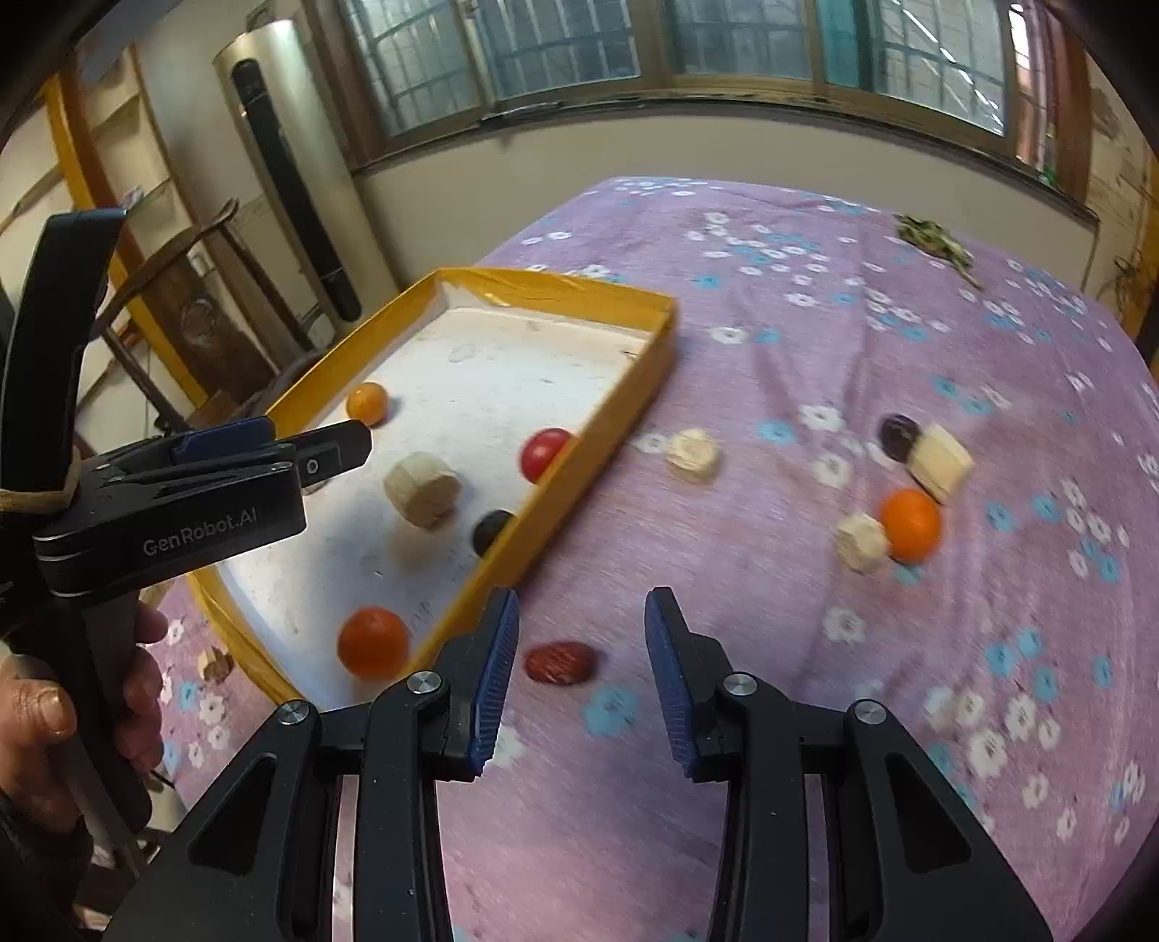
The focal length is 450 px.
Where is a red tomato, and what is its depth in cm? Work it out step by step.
Pixel: (541, 449)
Endpoints: (523, 473), (558, 428)
Apparent span = √((558 − 523)² + (473 − 428)²) = 57 px
True span ≈ 2.9 cm
Depth = focal length × true span / apparent span = 450 × 2.9 / 57 = 22.9 cm
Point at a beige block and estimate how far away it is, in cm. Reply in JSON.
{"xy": [863, 544], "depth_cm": 16.4}
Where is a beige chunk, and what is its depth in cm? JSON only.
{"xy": [420, 485], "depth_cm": 21.3}
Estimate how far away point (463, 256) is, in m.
1.65
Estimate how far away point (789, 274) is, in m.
0.34
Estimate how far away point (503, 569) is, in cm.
18.1
